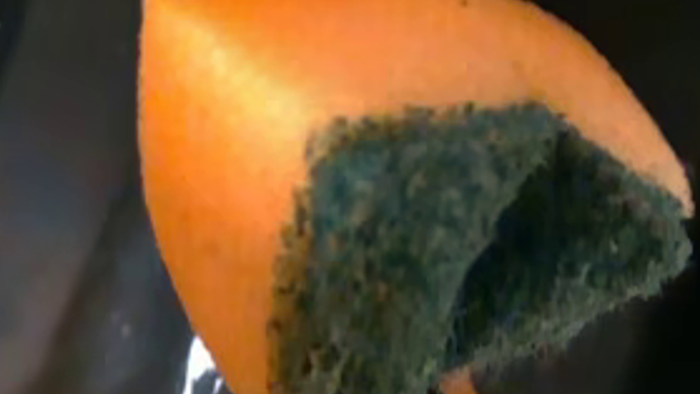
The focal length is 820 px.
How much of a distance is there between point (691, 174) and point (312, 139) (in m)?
0.146

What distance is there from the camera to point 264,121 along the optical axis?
0.068 metres

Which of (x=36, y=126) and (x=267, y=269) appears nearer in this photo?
(x=267, y=269)

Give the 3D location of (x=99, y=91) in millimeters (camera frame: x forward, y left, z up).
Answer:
(197, 61, 26)

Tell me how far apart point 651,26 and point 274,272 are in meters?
0.139

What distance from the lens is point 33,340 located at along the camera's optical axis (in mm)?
212

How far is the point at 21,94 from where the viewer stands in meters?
0.199

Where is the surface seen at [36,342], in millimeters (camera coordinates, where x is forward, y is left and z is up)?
(212, 80, -37)

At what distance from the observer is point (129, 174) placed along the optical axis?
20.0cm

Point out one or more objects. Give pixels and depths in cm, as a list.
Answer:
- folded sponge (372, 212): 6.2 cm

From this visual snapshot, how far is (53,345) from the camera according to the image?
0.696ft

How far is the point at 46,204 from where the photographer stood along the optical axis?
0.205 meters

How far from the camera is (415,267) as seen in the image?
66 mm

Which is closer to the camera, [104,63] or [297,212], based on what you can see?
[297,212]

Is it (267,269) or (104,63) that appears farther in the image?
(104,63)

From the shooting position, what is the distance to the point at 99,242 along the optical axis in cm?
20.5

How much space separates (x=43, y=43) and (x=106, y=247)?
0.052 meters
